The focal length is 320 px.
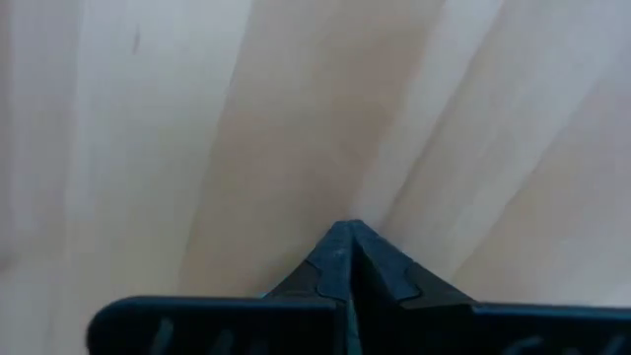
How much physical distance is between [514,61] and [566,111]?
0.019 meters

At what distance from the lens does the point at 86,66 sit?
0.275 ft

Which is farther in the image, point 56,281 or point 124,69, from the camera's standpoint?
point 56,281

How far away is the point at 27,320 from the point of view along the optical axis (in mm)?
122

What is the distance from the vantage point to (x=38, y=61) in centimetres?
8.4

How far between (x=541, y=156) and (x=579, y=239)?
0.092ft

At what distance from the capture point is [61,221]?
103 mm

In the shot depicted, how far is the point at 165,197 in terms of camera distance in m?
0.096

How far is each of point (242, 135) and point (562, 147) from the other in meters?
0.083

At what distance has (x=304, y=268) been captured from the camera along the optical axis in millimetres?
70

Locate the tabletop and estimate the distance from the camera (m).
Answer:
[315, 177], 0.089 m

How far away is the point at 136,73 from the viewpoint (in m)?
0.084

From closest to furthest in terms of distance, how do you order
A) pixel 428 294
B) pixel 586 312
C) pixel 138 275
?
1. pixel 586 312
2. pixel 428 294
3. pixel 138 275

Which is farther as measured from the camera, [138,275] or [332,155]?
[138,275]

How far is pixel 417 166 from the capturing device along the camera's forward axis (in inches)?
3.34

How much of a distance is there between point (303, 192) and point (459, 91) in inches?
1.90

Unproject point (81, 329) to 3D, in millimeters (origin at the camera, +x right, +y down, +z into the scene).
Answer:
(-92, 58, 122)

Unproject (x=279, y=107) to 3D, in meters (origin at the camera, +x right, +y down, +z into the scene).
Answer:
(-0.010, -0.019, 0.083)
